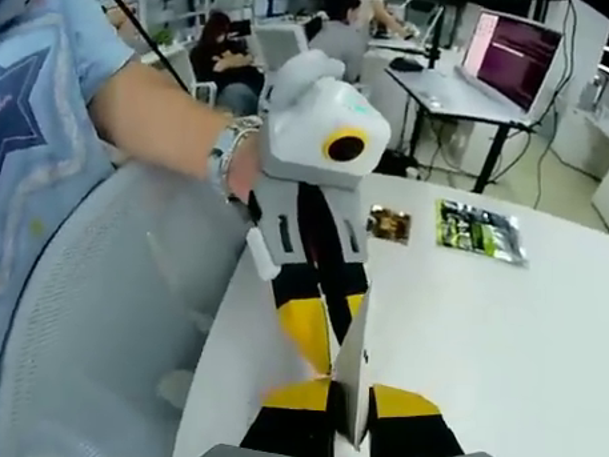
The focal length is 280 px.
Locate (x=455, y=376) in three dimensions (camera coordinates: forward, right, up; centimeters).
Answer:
(23.1, 15.1, -15.3)

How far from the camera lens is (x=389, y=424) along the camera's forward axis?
69 mm

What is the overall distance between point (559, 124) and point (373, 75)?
8.502ft

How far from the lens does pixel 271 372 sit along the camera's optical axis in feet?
0.82

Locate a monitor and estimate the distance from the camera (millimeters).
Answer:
[517,59], 423 millimeters

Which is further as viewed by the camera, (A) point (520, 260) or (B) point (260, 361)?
(A) point (520, 260)

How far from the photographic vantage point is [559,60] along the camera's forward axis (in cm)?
31.1

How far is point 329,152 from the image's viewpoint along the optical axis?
0.553 feet

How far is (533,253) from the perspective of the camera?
34.8 centimetres

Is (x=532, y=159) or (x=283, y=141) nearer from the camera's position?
(x=283, y=141)

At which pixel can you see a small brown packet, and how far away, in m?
[391,225], 0.394 m

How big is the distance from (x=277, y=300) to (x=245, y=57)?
2.06 meters

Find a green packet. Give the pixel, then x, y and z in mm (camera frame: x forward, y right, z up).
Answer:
(480, 232), at (380, 272, -2)

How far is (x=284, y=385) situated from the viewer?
0.24m

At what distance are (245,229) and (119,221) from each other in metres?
0.18

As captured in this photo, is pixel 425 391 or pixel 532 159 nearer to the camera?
pixel 425 391

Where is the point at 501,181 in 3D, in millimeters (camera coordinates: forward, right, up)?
(1831, 1542, 414)

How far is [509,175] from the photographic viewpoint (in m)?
1.92

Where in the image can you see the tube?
(353, 359)

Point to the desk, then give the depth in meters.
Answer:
[551,320], 0.259 meters

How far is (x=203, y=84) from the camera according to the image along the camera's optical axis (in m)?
1.68

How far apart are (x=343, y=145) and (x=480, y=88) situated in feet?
2.19
